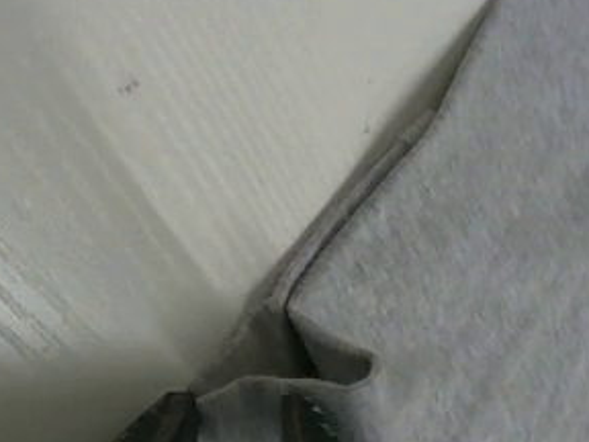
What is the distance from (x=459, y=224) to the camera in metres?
0.22

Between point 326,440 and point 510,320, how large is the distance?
0.467 feet

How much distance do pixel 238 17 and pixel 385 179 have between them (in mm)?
55

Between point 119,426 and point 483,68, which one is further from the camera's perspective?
point 483,68

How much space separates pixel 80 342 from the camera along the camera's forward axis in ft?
0.44

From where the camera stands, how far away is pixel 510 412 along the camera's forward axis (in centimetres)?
24.2

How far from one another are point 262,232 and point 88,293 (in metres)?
0.04

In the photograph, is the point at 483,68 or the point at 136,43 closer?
the point at 136,43

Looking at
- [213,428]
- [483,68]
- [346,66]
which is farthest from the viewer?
[483,68]

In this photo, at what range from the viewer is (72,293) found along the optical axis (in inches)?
5.19

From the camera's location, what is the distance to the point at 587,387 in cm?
28.4

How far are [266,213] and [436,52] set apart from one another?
7.2cm

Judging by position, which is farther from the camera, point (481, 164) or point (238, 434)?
point (481, 164)

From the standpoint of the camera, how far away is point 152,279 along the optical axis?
144 millimetres

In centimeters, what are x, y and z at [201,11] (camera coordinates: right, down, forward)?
(-1.7, -3.8, 15.2)

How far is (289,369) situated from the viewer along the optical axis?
0.17 m

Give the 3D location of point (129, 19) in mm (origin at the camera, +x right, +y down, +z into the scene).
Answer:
(-28, -34, 140)

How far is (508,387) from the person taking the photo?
241 millimetres

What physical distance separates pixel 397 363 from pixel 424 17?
0.09 metres

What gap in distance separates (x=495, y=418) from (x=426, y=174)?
82 millimetres

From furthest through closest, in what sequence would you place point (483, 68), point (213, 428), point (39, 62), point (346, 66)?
point (483, 68) > point (346, 66) > point (213, 428) > point (39, 62)

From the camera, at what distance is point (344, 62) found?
182mm

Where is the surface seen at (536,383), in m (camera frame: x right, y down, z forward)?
(0.078, 0.052, 0.255)
